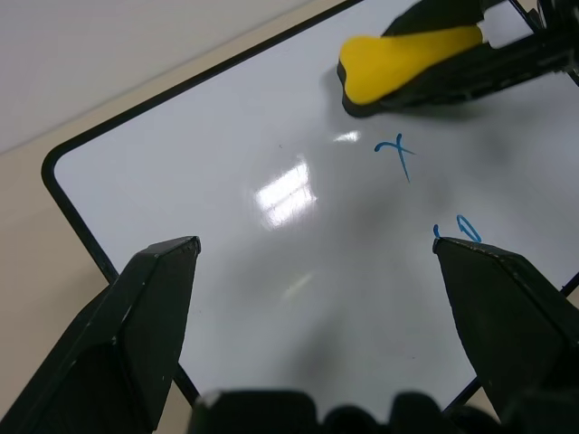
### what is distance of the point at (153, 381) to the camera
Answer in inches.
2.7

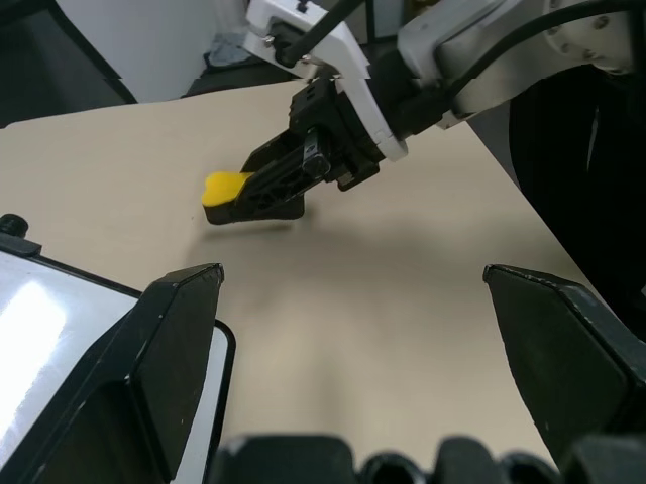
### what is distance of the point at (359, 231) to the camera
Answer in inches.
11.3

